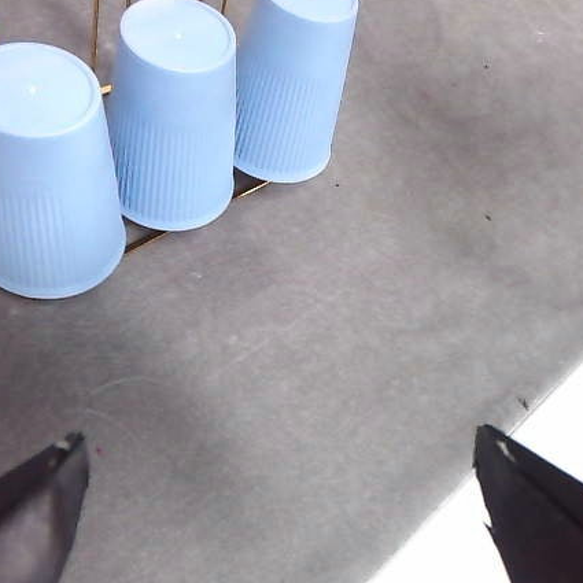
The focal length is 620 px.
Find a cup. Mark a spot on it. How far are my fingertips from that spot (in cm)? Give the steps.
Where the fingertips would meet: at (288, 447), depth: about 12.3 cm
Cup: at (45, 225), depth: about 28.9 cm
Forward = object depth - fingertip depth = 28.9 - 12.3 = 16.6 cm
Right of the fingertips: about -11.1 cm
Down from the fingertips: about -6.3 cm
Total distance = sqrt(forward^2 + right^2 + down^2) = sqrt(16.6^2 + (-11.1)^2 + (-6.3)^2) = 20.9 cm
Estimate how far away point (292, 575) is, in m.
0.340
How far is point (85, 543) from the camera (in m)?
0.322
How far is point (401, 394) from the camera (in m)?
0.410
